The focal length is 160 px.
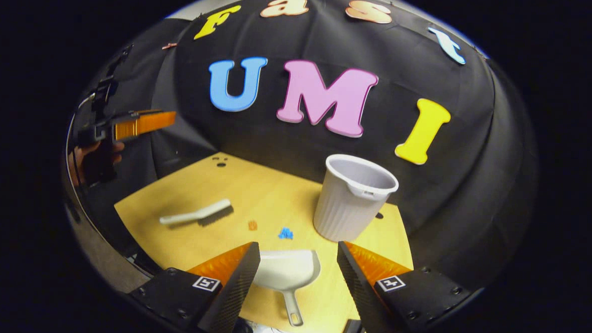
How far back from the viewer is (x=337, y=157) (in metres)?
0.527

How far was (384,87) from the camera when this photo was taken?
1.483 feet

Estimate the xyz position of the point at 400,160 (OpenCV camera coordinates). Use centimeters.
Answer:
(43.3, -3.6, 56.5)

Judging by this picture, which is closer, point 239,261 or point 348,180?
point 239,261

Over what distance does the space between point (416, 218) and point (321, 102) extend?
821 mm

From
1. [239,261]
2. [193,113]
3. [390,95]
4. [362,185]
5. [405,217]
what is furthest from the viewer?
[193,113]

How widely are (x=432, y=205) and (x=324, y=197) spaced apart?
2.067 feet

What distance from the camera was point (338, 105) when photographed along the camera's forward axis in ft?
1.835

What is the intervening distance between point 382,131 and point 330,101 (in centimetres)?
24.0

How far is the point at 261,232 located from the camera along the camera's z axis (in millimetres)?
478

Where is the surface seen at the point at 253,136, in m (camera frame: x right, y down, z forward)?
(-0.223, -0.182, 0.810)

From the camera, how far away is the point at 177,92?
2.597 feet

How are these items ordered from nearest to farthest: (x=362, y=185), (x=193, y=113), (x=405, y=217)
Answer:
(x=362, y=185), (x=405, y=217), (x=193, y=113)

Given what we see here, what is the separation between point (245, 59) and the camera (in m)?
0.557

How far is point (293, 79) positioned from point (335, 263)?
0.754m

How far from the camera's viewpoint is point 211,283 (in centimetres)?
5.9

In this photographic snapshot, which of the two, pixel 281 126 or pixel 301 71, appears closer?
pixel 301 71

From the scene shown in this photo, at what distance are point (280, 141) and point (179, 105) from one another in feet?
2.818

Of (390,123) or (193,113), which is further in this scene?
(193,113)

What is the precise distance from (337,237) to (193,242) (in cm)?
46.4

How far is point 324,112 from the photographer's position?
0.595 m

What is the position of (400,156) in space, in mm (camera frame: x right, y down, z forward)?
(425, -51, 557)

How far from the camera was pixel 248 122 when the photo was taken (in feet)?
2.525
